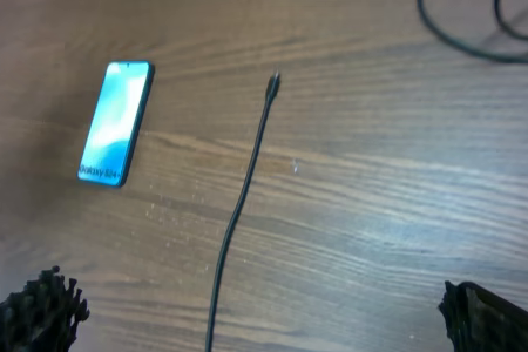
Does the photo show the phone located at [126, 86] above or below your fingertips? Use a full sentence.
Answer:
In the photo, the phone located at [126, 86] is above the fingertips.
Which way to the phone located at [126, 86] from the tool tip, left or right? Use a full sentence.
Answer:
Compared with the jaws, the phone located at [126, 86] is off to the left.
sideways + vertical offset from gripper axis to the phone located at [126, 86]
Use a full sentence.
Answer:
The alignment correction needed for the phone located at [126, 86] in gripper coordinates is 17.9 centimetres left and 4.2 centimetres down.
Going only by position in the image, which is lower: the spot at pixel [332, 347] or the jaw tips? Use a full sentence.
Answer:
In the image, the spot at pixel [332, 347] appears lower than the jaw tips.
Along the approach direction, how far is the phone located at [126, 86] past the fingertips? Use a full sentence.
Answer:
Along where the gripper points, the separation between its tips and the phone located at [126, 86] is 39.7 centimetres.
